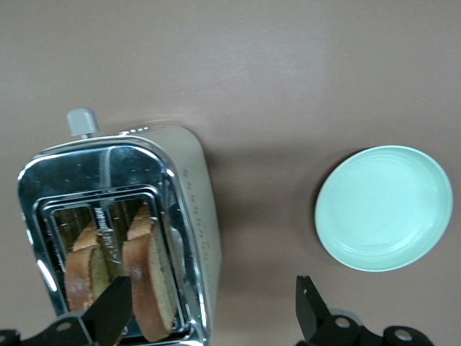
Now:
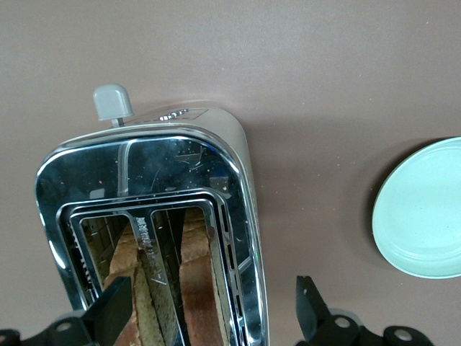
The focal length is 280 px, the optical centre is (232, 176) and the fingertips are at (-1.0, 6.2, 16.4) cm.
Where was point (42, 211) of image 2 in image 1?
[22, 205]
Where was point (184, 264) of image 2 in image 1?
[127, 240]
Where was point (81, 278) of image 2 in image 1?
[53, 260]
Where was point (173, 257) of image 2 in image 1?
[124, 239]
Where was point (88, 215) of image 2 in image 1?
[58, 207]
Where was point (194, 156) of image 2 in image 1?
[136, 159]
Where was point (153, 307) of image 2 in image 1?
[110, 282]
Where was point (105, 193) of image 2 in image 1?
[70, 189]
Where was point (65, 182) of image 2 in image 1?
[40, 181]
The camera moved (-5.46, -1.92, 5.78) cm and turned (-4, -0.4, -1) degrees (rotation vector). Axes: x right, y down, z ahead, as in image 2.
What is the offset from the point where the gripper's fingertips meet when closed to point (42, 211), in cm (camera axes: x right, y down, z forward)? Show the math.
In image 1: (22, 205)
Lens distortion: small
Without the rotation = (22, 205) rotated by (4, 0.4, 1) degrees = (26, 182)
Shift in y = 182 − 211 = -29 px
Pixels from centre = 182 − 176 = 6 px
Depth = (focal length × move down − pixels from centre × move ahead) / shift = (280 × (-1.92) − 6 × 5.78) / (-29) = (-537.6 − 34.68) / (-29) = -572.28 / (-29) = 19.7 cm
Right of the camera ≈ -13.5 cm
Down from the camera ≈ 2.5 cm
From the fingertips = (right, down, depth) − fingertips = (-13.5, 2.5, 19.7) − (-1.0, 6.2, 16.4) = (-12.5, -3.7, 3.3) cm
Would the fingertips close on that exact spot? no
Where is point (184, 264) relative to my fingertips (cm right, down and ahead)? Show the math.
In image 1: (127, 240)
Lens distortion: small
Without the rotation = (127, 240) rotated by (4, 0.4, 1) degrees = (130, 218)
Shift in x = 130 − 184 = -54 px
Pixels from centre = 130 − 232 = -102 px
Depth = (focal length × move right − pixels from centre × move ahead) / shift = (280 × (-5.46) − (-102) × 5.78) / (-54) = (-1528.8 − (-589.56)) / (-54) = -939.24 / (-54) = 17.4 cm
Right of the camera = (x − centre x) × depth / focal length = (184 − 232) × 17.4 / 280 = -3.0 cm
Down from the camera = (y − centre y) × depth / focal length = (264 − 176) × 17.4 / 280 = 5.5 cm
From the fingertips = (right, down, depth) − fingertips = (-3.0, 5.5, 17.4) − (-1.0, 6.2, 16.4) = (-2.0, -0.7, 1.0) cm
Would the fingertips close on that exact spot? maybe
